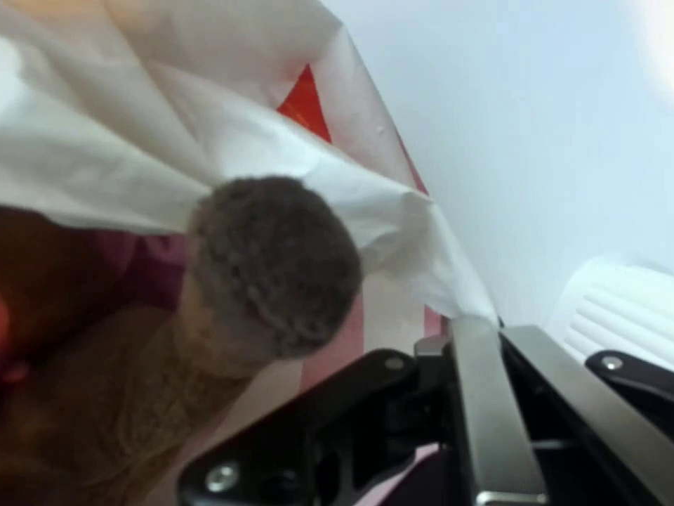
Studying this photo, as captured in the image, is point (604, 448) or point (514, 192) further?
point (514, 192)

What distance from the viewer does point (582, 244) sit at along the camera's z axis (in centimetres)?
20.6

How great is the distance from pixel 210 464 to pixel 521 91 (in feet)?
0.572

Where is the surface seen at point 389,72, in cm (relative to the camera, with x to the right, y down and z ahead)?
(2.0, -6.7, 19.2)

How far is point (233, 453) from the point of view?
8.7 centimetres

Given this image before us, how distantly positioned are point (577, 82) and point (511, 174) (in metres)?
0.044

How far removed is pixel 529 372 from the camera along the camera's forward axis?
0.408 ft

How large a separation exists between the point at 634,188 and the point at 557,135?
0.041 meters

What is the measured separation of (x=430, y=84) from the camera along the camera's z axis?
0.193 m

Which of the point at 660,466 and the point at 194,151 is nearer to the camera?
the point at 660,466

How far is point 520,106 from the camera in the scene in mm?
197

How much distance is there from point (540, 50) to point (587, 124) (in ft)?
0.113

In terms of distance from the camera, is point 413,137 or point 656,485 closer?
point 656,485

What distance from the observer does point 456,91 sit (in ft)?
0.638

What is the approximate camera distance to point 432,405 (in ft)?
0.383

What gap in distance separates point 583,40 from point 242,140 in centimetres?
14.3

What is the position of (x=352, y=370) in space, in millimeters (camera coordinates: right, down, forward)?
(4, 26, 114)

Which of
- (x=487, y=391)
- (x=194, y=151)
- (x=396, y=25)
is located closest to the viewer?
(x=487, y=391)

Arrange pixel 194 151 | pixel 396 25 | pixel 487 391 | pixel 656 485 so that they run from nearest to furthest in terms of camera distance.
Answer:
1. pixel 656 485
2. pixel 487 391
3. pixel 194 151
4. pixel 396 25

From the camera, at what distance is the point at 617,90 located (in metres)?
0.199

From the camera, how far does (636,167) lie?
0.203 metres

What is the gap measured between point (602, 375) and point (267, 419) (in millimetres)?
81

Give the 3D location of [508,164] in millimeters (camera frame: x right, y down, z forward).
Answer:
(68, -35, 200)
